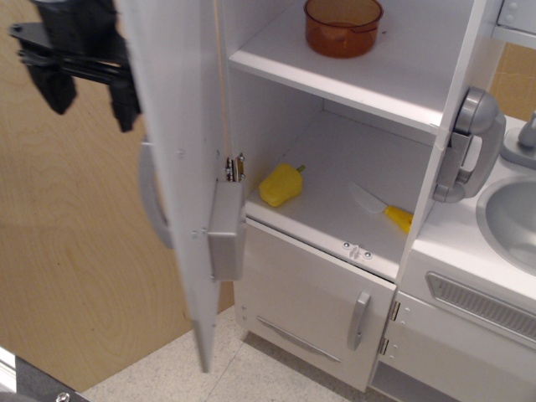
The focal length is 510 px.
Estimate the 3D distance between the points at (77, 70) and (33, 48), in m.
0.033
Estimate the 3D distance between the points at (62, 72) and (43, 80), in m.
0.015
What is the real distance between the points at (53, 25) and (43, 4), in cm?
2.4
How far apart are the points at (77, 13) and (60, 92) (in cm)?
9.5
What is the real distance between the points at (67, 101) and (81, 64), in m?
0.051
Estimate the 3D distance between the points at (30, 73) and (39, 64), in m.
0.011
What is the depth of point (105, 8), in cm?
34.0
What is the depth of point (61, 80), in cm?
38.5
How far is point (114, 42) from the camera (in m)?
0.350
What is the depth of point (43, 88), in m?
0.374
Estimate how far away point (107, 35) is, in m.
0.353
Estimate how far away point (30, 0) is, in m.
0.301
